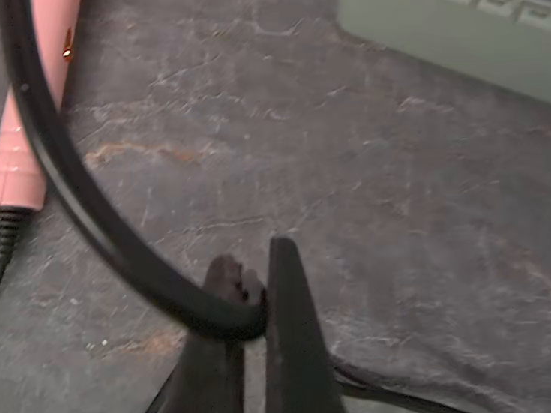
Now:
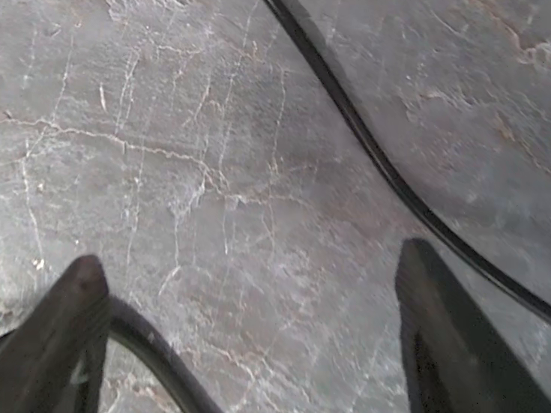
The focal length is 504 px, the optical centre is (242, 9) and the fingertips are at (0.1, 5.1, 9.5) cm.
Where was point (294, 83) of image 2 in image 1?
[297, 164]
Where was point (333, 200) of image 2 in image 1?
[339, 213]
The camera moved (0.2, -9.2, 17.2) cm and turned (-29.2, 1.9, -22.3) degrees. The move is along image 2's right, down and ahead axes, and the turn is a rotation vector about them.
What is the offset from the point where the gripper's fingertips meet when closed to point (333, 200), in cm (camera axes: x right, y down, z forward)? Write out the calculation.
Same point in image 1: (339, 213)
Lens distortion: small
With the camera's turn undone = (339, 213) rotated by (29.2, -1.9, 22.3) degrees = (285, -32)
Disparity in y = -32 − 200 = -232 px
Pixels from centre = -32 − 9 = -41 px
Depth = (focal length × move down − pixels from centre × move ahead) / disparity = (504 × (-9.2) − (-41) × 17.2) / (-232) = (-4636.8 − (-705.2)) / (-232) = -3931.6 / (-232) = 16.9 cm
Right of the camera ≈ 3.1 cm
Down from the camera ≈ 6.0 cm
Offset = (right, down, depth) − fingertips = (3.1, 6.0, 16.9) − (0.1, 5.1, 9.5) = (3.0, 0.9, 7.4) cm
If I closed now, would that point be between the fingertips? no
